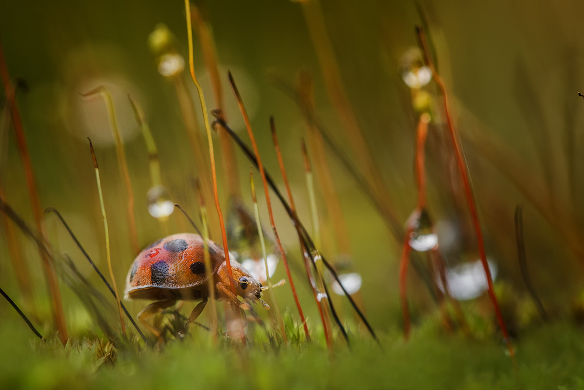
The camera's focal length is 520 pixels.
What's the overall length of the curved moss stalk at (467, 188)? [metres] Roughly is fine. Tell me briefly.
Answer: 0.02 meters.
